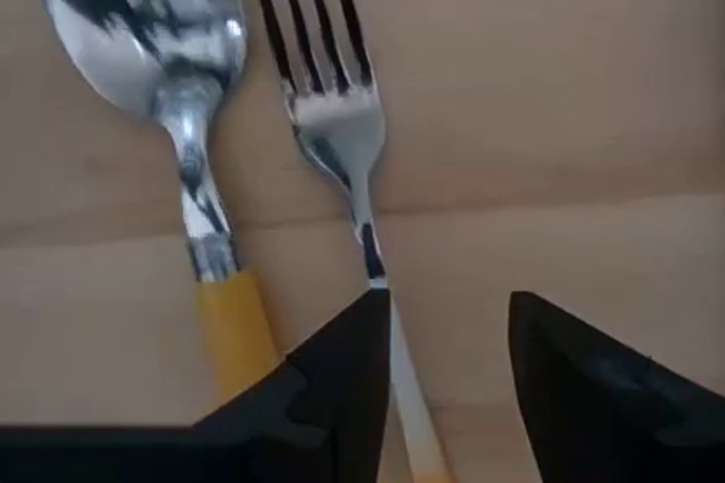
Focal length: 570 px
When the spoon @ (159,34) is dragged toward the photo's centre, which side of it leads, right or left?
right
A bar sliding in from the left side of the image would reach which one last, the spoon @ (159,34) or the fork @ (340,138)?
the fork
